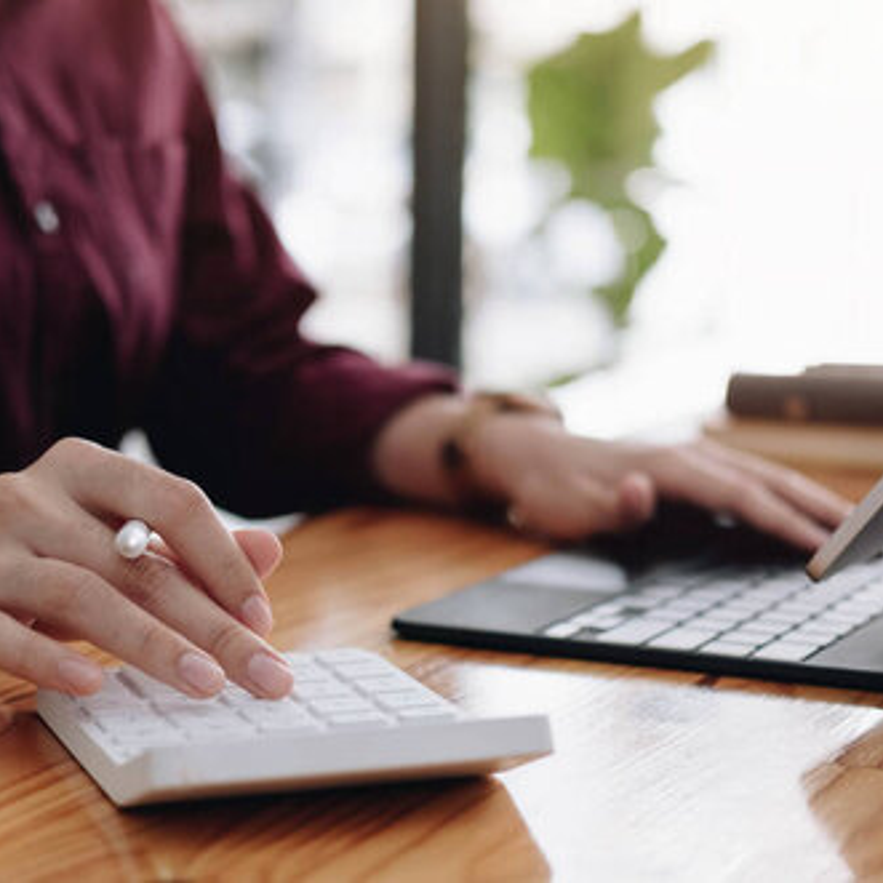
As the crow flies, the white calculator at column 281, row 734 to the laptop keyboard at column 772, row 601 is 264 mm.
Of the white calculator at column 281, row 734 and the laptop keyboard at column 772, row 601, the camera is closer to the white calculator.
